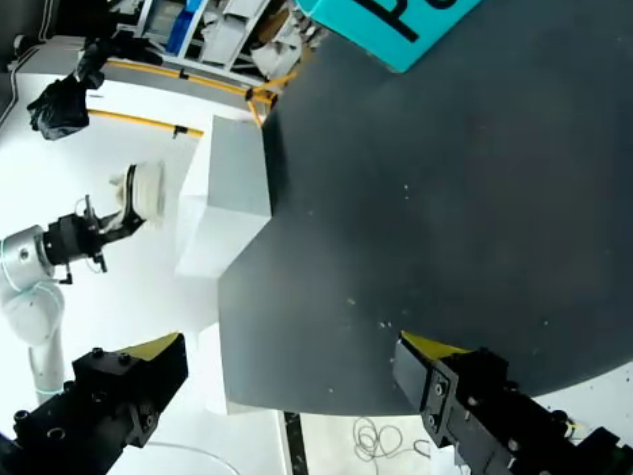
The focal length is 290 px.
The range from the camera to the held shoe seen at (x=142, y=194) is 37.0 cm.
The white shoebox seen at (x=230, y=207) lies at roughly 54.7 cm from the camera.
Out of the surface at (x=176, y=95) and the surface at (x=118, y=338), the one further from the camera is the surface at (x=176, y=95).
